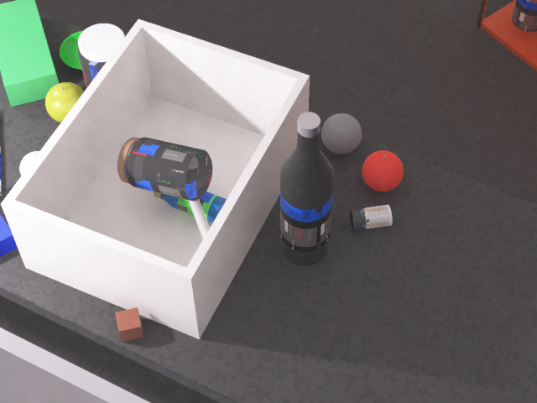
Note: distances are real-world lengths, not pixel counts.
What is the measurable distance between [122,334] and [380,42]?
1439 mm

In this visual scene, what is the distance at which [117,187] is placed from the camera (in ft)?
5.414

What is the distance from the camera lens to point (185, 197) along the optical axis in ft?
5.013

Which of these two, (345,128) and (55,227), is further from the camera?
(345,128)

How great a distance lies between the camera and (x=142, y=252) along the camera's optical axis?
137.9 cm

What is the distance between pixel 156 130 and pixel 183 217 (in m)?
0.186

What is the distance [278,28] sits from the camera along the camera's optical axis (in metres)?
2.707

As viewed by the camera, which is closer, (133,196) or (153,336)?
(153,336)

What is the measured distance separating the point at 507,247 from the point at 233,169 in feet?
1.491

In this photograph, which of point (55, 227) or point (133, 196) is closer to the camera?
point (55, 227)

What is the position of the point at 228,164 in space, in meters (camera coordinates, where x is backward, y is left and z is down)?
(-1.676, 0.066, -0.062)

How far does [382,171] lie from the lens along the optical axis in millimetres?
1598

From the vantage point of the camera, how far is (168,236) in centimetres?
159.4

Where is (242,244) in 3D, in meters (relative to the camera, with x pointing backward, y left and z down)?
(-1.537, 0.039, 0.065)

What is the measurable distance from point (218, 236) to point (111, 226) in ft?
0.888

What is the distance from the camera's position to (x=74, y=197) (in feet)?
5.283

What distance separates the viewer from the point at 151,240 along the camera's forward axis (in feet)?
5.216

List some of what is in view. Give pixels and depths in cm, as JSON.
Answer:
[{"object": "jar", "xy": [165, 168], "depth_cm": 151.5}, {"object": "bottle", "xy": [306, 196], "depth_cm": 141.5}]
